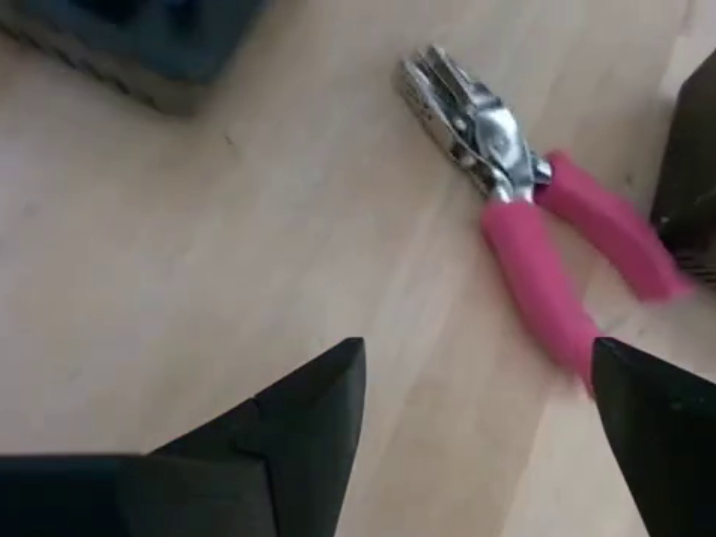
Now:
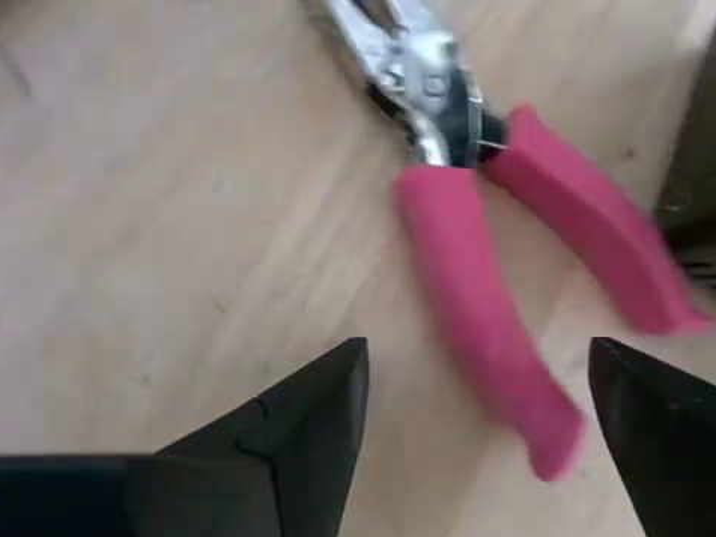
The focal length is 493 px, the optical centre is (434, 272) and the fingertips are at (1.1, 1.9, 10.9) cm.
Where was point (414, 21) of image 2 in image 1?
[479, 100]
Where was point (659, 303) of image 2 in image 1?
[658, 281]
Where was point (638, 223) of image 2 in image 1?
[641, 230]
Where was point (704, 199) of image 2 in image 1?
[685, 214]
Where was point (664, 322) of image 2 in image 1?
[661, 294]
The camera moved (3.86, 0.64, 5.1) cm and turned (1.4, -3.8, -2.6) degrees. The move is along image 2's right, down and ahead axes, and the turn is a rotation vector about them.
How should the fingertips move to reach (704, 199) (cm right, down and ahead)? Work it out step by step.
Same point in image 1: (685, 214)
Lens distortion: small
With the camera's turn undone = (685, 214) rotated by (-1.4, 3.8, 2.6) degrees = (729, 237)
Disparity in y = 237 − 199 = 38 px
Pixels from centre = 237 − 272 = -35 px
Depth = (focal length × move down − pixels from centre × move ahead) ÷ disparity = (493 × 0.64 − (-35) × 5.1) ÷ 38 = (315.52 − (-178.5)) ÷ 38 = 494.02 ÷ 38 = 13.0 cm
Right of the camera = (x − centre x) × depth ÷ focal length = (704 − 434) × 13.0 ÷ 493 = 7.1 cm
Down from the camera = (y − centre y) × depth ÷ focal length = (199 − 272) × 13.0 ÷ 493 = -1.9 cm
From the fingertips = (right, down, depth) − fingertips = (7.1, -1.9, 13.0) − (1.1, 1.9, 10.9) = (6.0, -3.8, 2.1) cm
Between the fingers? no
